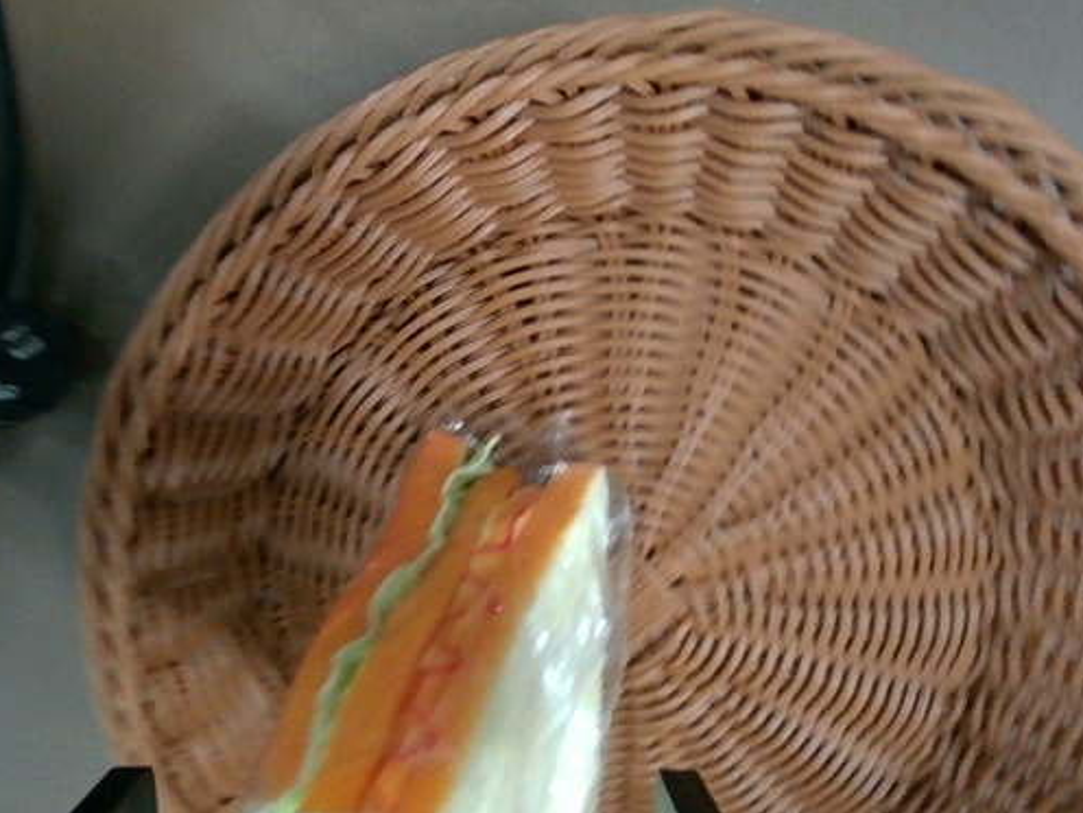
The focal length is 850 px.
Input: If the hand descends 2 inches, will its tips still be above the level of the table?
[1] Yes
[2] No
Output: 1
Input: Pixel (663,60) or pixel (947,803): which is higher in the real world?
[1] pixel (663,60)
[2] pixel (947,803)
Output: 1
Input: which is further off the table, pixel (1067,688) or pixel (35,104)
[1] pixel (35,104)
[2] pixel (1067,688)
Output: 2
